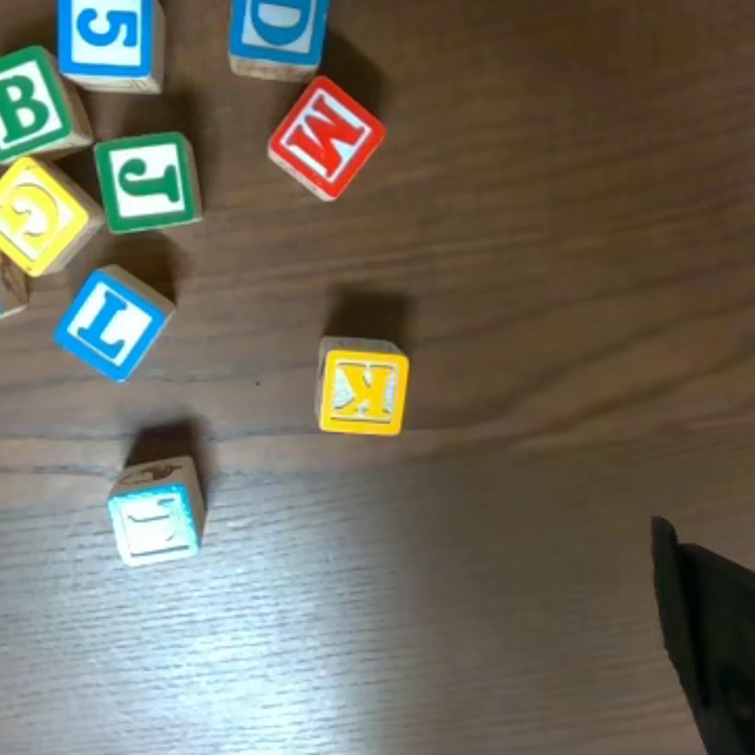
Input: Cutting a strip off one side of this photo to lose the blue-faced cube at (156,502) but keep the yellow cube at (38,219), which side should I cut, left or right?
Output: right
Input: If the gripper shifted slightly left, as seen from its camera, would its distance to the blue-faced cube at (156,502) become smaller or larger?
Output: smaller
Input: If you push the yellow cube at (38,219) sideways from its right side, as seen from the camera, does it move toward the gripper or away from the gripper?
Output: away from the gripper
